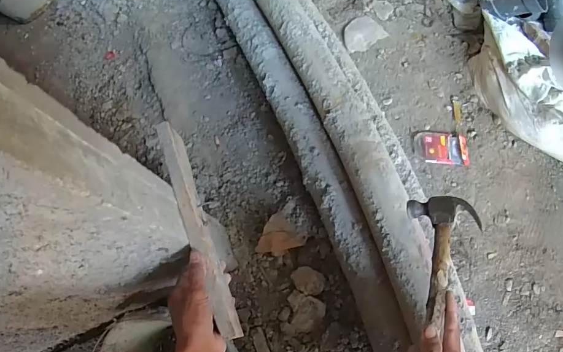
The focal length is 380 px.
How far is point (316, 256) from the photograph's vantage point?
0.746 metres

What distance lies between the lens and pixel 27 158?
0.204m

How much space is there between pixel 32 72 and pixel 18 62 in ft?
0.672

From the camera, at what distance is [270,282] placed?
2.418 feet

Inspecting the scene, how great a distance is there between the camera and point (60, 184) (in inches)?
9.33

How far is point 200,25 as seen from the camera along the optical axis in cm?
104.1

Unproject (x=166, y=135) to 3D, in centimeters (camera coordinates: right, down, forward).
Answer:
(-16.9, -6.5, 54.8)

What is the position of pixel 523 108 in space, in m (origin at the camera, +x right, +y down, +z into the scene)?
(0.552, -0.186, 0.735)

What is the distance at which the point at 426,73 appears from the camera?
896mm

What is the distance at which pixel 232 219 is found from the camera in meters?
0.791

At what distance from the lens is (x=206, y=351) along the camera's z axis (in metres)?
0.395

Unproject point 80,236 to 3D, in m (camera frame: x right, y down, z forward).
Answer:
(-0.189, 0.050, 0.317)

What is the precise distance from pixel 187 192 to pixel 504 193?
69.4 centimetres

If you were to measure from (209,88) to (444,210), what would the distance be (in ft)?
2.306

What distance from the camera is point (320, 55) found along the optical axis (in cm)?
69.6
